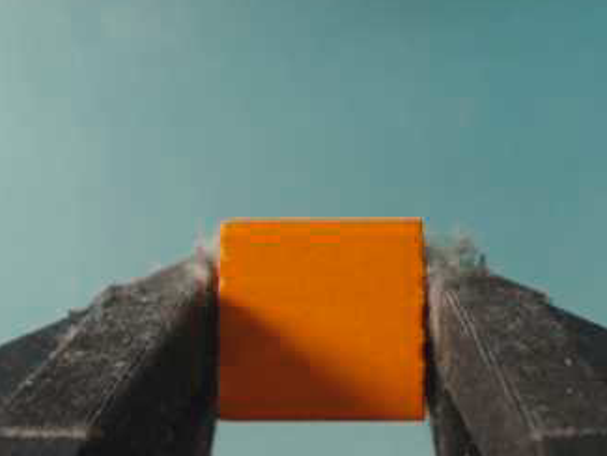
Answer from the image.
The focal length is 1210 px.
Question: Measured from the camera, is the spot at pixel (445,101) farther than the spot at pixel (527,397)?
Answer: Yes

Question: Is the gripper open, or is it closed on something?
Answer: The gripper is closed on the orange block.

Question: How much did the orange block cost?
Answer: I can't tell the block's price from a photo.

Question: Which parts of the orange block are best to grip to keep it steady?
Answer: Two opposite flat sides

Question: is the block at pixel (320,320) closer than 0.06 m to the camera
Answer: No

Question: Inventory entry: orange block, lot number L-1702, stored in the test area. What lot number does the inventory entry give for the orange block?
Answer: The lot number is L-1702.

